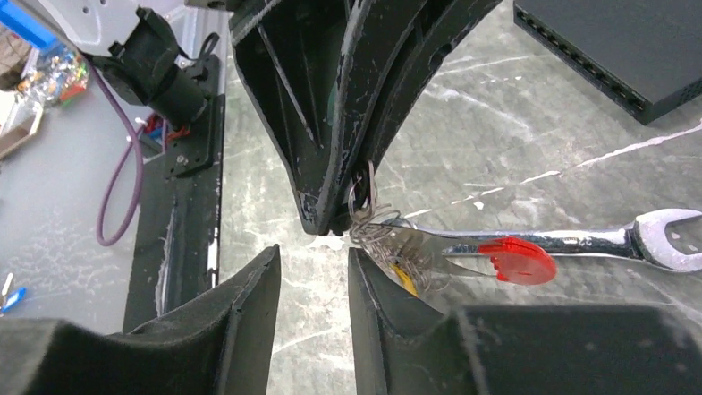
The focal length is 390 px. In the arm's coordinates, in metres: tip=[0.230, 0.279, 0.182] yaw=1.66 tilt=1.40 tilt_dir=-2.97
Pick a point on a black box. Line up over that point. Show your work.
Black box: pixel (623, 48)
Going straight down, the gripper lands at: (416, 337)
Error right in the image ≈ 0.184 m
Error up in the image ≈ 0.190 m
Image right, in the arm's axes = (cos(yaw), sin(yaw)) = (cos(1.66), sin(1.66)) = (-0.089, 0.996)
Image up, in the arm's axes = (-sin(yaw), cos(yaw)) = (-0.996, -0.089)
Move = error right × image right + error up × image up = 0.184 × (-0.089, 0.996) + 0.190 × (-0.996, -0.089) = (-0.206, 0.166) m
Goal = tip + move = (0.230, 0.279) + (-0.206, 0.166) = (0.024, 0.445) m
Length of the move = √((-0.206)² + 0.166²) = 0.265 m
Lined up before moving (within 0.02 m)? 0.265 ≥ 0.02, so no
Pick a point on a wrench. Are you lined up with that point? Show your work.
Wrench: pixel (597, 239)
Going straight down, the gripper lands at: (416, 337)
Error right in the image ≈ 0.130 m
Error up in the image ≈ 0.053 m
Image right, in the arm's axes = (cos(yaw), sin(yaw)) = (cos(1.66), sin(1.66)) = (-0.089, 0.996)
Image up, in the arm's axes = (-sin(yaw), cos(yaw)) = (-0.996, -0.089)
Move = error right × image right + error up × image up = 0.130 × (-0.089, 0.996) + 0.053 × (-0.996, -0.089) = (-0.064, 0.125) m
Goal = tip + move = (0.230, 0.279) + (-0.064, 0.125) = (0.166, 0.404) m
Length of the move = √((-0.064)² + 0.125²) = 0.140 m
Lined up (within 0.02 m)? 0.140 ≥ 0.02, so no
